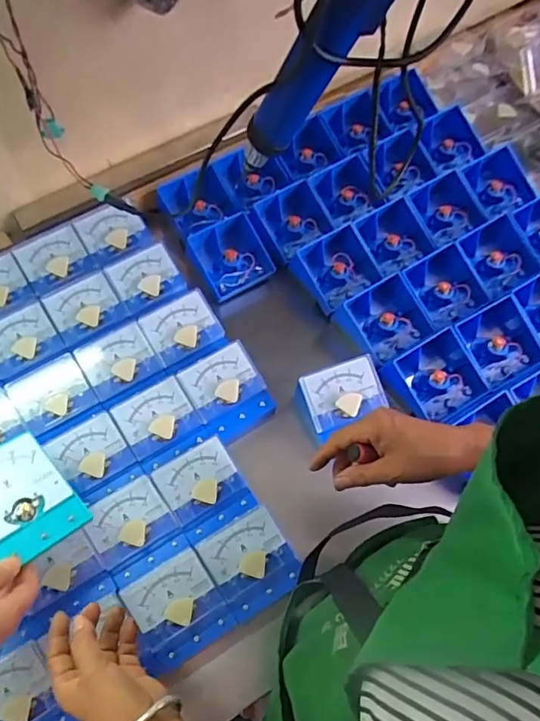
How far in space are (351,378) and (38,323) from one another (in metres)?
0.397

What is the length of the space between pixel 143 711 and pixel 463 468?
1.040ft

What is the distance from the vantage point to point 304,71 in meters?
0.449

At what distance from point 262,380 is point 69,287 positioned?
27.9cm

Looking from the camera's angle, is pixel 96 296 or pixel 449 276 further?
pixel 449 276

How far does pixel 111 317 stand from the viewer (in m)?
0.653

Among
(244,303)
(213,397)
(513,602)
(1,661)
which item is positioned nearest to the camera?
(513,602)

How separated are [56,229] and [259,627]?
0.572m

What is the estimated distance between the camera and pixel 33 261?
673mm

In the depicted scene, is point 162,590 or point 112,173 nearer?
point 162,590

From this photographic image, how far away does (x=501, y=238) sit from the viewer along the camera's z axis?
772 millimetres

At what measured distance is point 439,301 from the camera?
2.329ft

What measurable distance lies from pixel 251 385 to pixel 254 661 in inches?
12.30

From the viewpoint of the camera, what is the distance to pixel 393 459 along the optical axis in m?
0.439

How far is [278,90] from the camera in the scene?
467mm

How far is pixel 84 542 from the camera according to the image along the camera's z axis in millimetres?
497

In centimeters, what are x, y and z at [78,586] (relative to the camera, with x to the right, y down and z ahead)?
(-20.3, 23.8, 48.3)

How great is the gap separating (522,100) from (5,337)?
0.891 metres

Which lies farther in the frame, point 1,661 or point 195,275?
point 195,275

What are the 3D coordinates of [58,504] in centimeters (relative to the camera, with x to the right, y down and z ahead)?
(-20.7, 14.1, 45.7)

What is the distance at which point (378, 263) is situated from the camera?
746mm

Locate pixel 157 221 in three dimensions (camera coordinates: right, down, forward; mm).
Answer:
(-157, -183, 709)

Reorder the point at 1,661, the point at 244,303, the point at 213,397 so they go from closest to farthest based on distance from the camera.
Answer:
the point at 1,661 < the point at 213,397 < the point at 244,303
